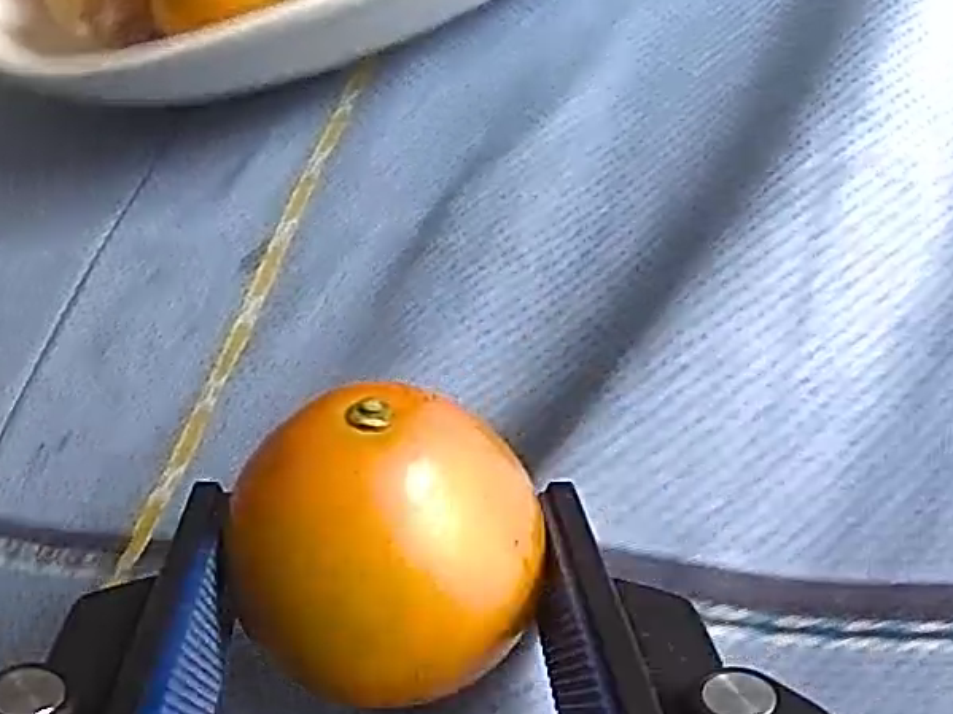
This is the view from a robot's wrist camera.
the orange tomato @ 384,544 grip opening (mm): 36
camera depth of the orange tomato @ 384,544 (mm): 98
